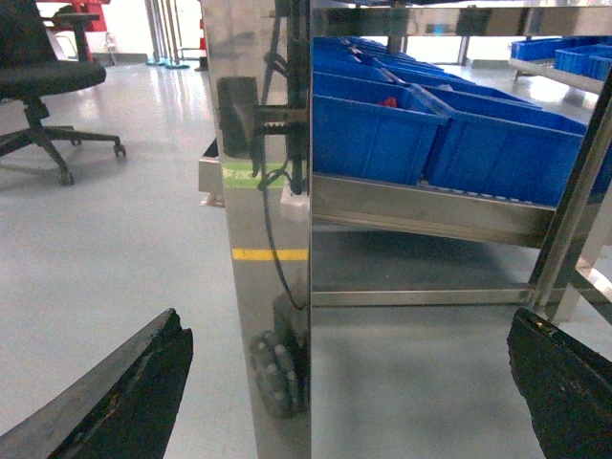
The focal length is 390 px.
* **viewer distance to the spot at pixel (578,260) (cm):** 77.2
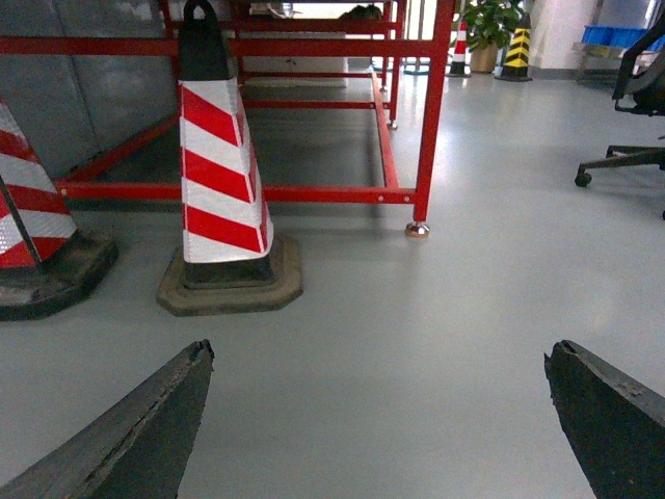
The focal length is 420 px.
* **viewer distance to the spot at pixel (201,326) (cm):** 97.7
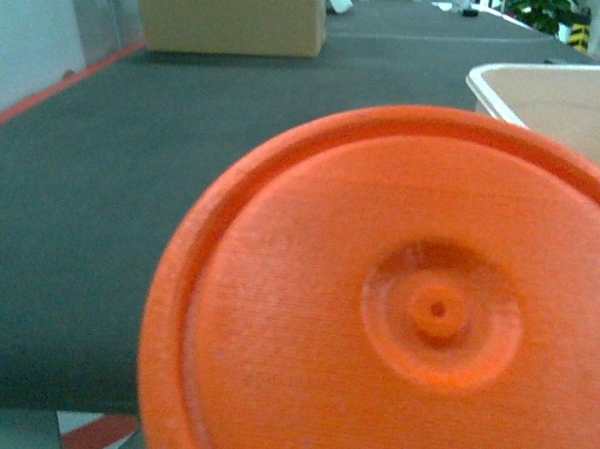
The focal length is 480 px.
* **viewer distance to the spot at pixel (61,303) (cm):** 42.5
